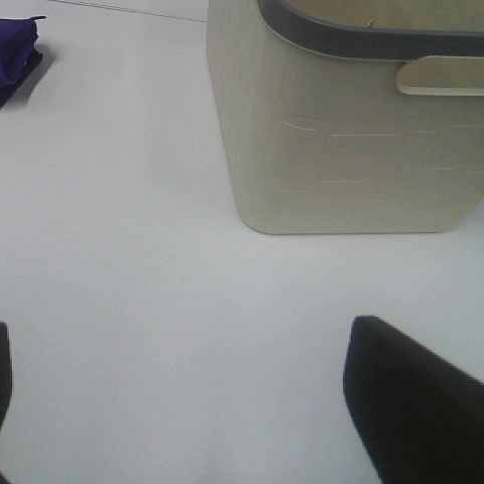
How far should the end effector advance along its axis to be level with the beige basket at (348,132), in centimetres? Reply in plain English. The approach-axis offset between the TCP and the beige basket at (348,132) is 23.2 centimetres.
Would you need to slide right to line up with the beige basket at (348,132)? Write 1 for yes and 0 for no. 1
